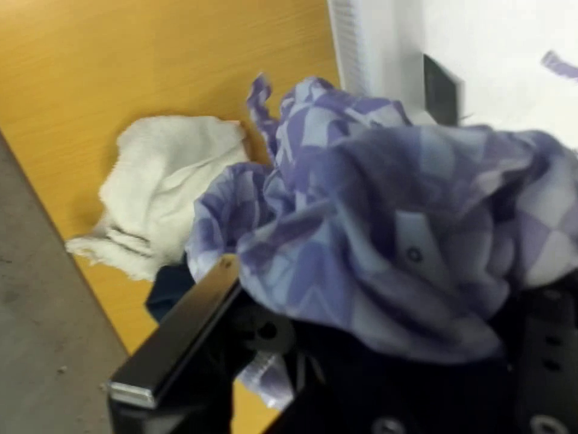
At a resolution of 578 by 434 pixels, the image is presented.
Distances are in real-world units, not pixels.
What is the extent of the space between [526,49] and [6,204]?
519 millimetres

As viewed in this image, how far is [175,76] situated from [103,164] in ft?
0.45

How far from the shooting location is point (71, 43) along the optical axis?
459mm

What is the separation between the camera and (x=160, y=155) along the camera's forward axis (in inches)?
17.96

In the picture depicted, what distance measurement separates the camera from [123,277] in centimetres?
58.4

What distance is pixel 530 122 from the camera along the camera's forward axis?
11.42 inches

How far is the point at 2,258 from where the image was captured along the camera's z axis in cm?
47.1

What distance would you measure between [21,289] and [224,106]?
30.2cm

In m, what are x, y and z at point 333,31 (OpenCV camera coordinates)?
(0.043, -0.180, 0.427)

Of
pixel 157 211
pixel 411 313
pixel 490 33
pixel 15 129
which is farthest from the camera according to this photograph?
pixel 15 129

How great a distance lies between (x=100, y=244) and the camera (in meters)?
0.48

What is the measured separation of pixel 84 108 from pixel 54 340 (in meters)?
0.27

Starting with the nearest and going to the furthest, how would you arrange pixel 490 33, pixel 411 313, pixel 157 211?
1. pixel 411 313
2. pixel 490 33
3. pixel 157 211

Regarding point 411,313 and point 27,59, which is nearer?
point 411,313

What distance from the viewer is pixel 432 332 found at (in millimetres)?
96

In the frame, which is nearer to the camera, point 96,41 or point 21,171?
point 96,41

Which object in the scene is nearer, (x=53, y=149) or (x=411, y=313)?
(x=411, y=313)

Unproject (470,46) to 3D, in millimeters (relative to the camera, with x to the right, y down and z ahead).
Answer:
(111, -104, 272)

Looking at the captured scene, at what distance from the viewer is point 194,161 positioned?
45.8 cm

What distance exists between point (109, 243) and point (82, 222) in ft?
0.31

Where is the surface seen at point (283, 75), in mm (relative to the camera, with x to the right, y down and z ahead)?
(-6, -148, 461)

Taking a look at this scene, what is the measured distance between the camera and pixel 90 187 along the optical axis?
52.8 cm
